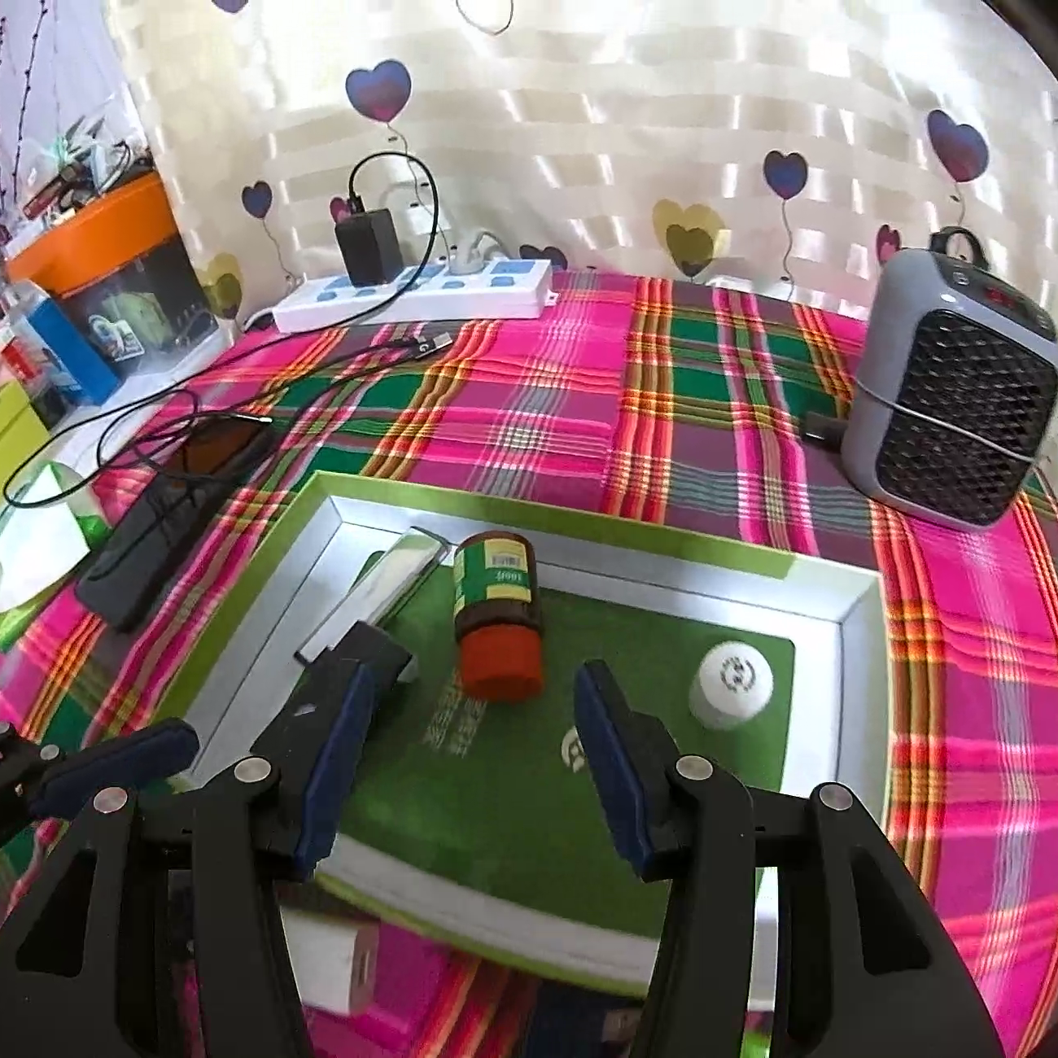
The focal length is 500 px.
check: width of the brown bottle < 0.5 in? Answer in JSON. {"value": false}
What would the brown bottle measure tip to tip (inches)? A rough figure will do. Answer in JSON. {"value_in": 2}
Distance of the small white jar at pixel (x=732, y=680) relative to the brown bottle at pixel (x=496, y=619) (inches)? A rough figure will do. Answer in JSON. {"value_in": 3}
